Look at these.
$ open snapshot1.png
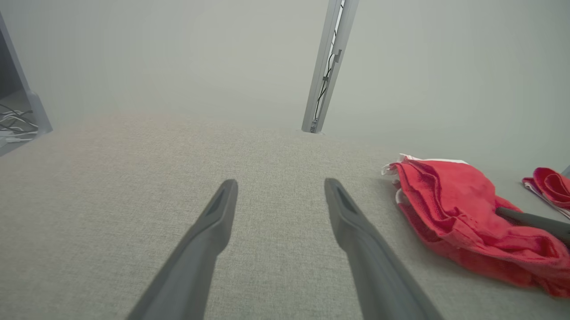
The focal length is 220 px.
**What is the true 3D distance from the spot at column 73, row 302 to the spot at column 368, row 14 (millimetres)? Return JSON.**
{"result_mm": 759}

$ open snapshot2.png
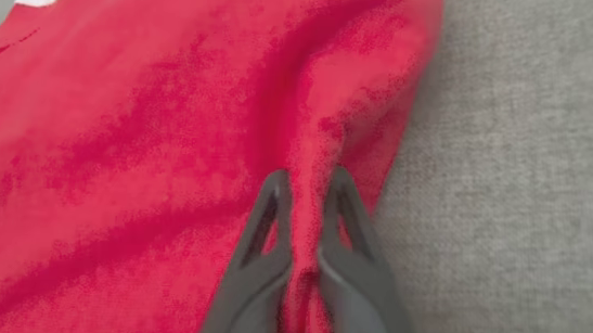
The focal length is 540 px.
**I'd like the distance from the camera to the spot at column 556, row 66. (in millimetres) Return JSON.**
{"result_mm": 126}

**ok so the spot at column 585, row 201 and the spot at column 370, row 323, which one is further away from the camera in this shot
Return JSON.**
{"result": "spot at column 585, row 201"}

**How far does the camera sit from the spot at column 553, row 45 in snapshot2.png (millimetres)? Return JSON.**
{"result_mm": 129}

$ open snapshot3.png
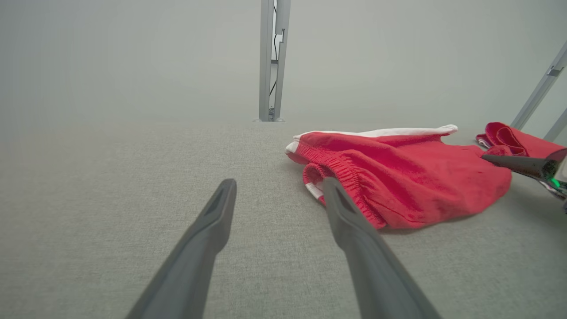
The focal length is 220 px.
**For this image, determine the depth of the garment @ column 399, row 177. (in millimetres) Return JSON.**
{"result_mm": 201}

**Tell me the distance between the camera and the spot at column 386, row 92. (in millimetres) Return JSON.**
{"result_mm": 712}

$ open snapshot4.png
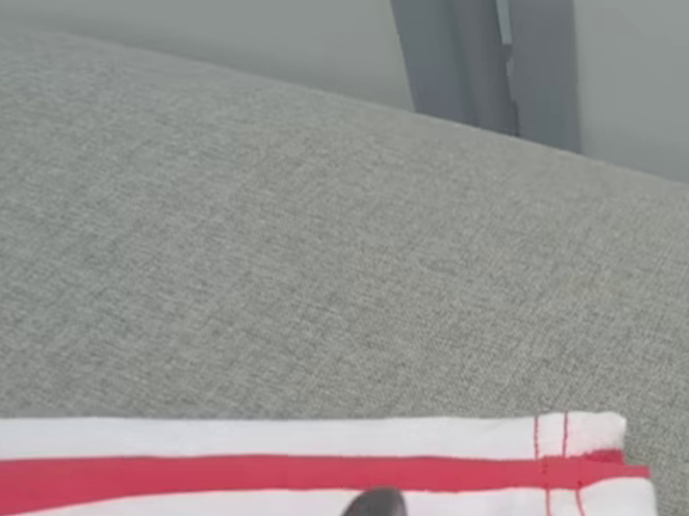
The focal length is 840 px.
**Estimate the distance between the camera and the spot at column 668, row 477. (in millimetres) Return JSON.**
{"result_mm": 168}

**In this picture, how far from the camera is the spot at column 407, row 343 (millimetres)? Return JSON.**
{"result_mm": 209}

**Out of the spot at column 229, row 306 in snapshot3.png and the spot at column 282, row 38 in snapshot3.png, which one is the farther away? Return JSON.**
{"result": "spot at column 282, row 38 in snapshot3.png"}

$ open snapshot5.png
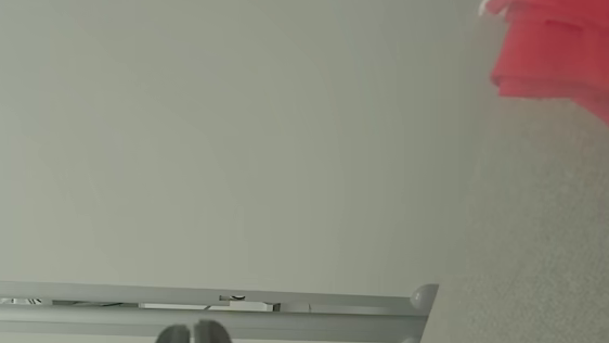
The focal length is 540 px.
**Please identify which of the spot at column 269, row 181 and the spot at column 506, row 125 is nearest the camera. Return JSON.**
{"result": "spot at column 506, row 125"}

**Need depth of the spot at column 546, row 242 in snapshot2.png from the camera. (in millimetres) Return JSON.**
{"result_mm": 110}

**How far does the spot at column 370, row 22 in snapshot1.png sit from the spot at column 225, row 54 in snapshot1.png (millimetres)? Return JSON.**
{"result_mm": 415}

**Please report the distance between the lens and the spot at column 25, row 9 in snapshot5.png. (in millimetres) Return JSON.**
{"result_mm": 554}

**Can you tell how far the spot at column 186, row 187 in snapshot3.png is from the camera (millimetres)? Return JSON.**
{"result_mm": 237}

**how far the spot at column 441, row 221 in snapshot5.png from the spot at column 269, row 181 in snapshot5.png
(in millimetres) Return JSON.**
{"result_mm": 218}

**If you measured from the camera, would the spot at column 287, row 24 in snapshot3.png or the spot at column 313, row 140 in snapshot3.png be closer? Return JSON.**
{"result": "spot at column 313, row 140 in snapshot3.png"}

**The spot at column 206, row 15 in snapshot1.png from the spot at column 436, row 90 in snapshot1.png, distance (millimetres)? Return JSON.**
{"result_mm": 702}

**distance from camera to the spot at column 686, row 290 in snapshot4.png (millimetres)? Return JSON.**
{"result_mm": 205}

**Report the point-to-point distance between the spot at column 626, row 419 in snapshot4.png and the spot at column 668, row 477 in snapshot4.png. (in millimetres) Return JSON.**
{"result_mm": 19}

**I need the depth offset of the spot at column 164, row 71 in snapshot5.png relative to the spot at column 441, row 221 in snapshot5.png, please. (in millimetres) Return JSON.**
{"result_mm": -106}

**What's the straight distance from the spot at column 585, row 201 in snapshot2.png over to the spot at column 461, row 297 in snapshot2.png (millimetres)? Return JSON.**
{"result_mm": 32}

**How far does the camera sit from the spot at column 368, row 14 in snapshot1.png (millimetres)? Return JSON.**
{"result_mm": 569}

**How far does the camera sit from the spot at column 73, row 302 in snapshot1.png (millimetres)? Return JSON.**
{"result_mm": 142}

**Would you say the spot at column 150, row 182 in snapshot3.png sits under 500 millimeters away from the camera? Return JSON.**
{"result": true}

